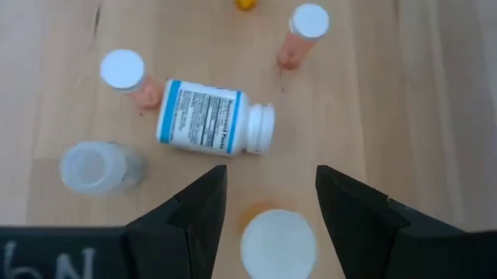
**Question:** Hauling the pink bottle seen at (123, 70) over to the white bottle seen at (211, 123), which side of the pink bottle seen at (123, 70) is the trailing side, left or right?
**Answer:** left

**Question:** Of the two ends of the x-interval covering the pink bottle seen at (123, 70) and the white bottle seen at (211, 123), which, right or left, is set by the white bottle seen at (211, 123)?
**Answer:** right

**Question:** In pixel coordinates where y counts downward from the top row, which of the white bottle seen at (211, 123) or the pink bottle seen at (123, 70) has the larger y value?
**Answer:** the white bottle

**Question:** With y pointing up, when moving the mouse from the white bottle seen at (211, 123) to the pink bottle seen at (123, 70), is the vertical offset positive or negative?
**Answer:** positive

